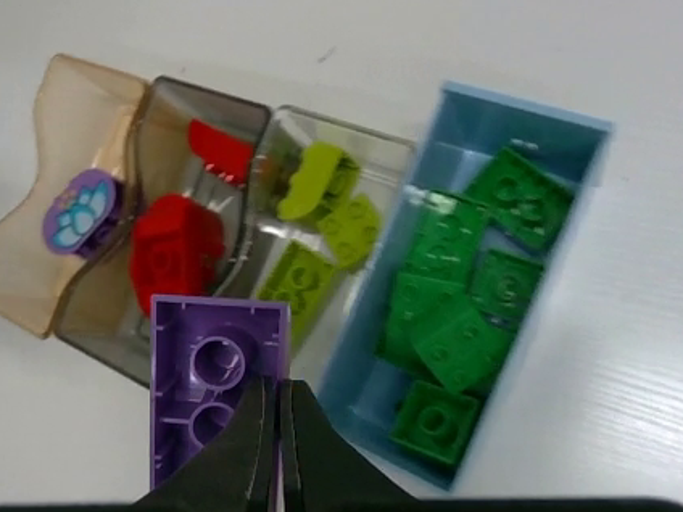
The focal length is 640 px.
- farther from viewpoint the surface at (629,400) vs the surface at (20,235): The surface at (20,235)
- closer to viewer the surface at (429,474) vs the surface at (376,58): The surface at (429,474)
- real distance the surface at (429,474) to the surface at (376,58): 0.240 m
- the surface at (92,229) depth: 0.389 m
- the surface at (89,454) camera distance: 0.398 m
- real distance the surface at (245,89) to the surface at (92,229): 0.132 m
- direct distance the surface at (89,454)–the surface at (20,235): 0.150 m
- sensor-to-surface at (245,89) distance: 0.411 m
